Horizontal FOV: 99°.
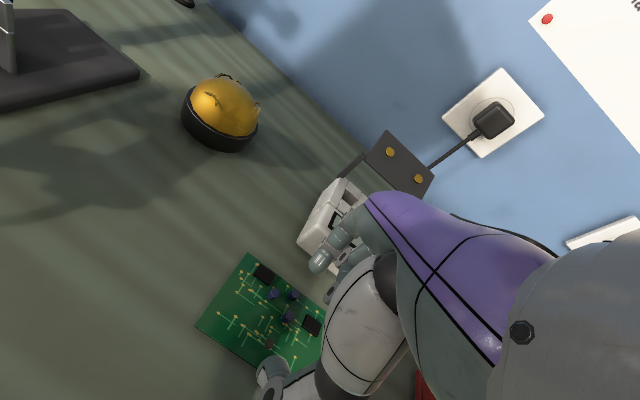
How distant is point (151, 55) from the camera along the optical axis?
25.7 cm

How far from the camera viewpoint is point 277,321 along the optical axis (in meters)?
0.185

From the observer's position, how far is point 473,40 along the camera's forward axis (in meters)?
0.324

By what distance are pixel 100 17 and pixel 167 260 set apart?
0.238 m

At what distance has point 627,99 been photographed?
0.312 metres

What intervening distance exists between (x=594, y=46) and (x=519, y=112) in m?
0.087

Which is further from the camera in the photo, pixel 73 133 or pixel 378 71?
pixel 378 71

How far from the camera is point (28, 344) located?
115 millimetres

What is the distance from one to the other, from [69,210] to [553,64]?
1.532ft

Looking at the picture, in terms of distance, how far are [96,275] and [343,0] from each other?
0.378 metres

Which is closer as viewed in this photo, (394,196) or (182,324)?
(394,196)

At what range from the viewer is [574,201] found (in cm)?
39.0

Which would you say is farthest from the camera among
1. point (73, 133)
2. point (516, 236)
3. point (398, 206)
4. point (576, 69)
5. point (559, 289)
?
point (576, 69)

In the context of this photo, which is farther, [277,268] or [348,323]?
[277,268]

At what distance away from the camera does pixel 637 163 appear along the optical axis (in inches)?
13.51

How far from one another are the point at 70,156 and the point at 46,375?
118 mm

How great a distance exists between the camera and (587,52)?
301 mm

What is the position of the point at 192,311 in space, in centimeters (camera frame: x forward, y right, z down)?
(16.0, -7.4, 6.5)

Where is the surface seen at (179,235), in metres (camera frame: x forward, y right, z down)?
(0.180, -0.092, 0.023)

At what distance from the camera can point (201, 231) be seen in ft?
0.625

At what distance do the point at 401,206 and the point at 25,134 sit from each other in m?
0.212

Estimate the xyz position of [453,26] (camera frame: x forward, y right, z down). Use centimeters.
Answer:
(32.3, 15.7, -20.5)

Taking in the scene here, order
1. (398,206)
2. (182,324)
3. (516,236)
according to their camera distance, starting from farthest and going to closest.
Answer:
(182,324), (398,206), (516,236)
